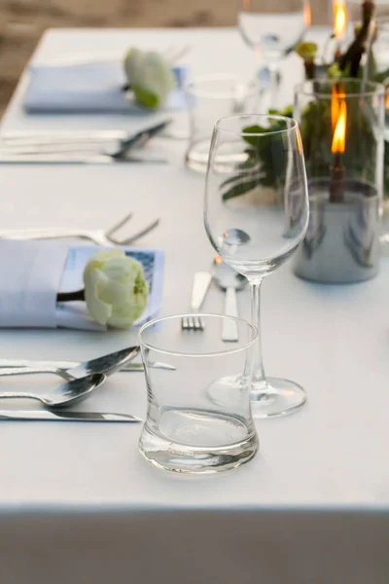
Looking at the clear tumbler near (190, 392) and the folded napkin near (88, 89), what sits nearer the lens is the clear tumbler.
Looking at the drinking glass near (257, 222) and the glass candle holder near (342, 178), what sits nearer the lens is the drinking glass.
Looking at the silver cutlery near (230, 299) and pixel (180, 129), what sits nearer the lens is the silver cutlery near (230, 299).
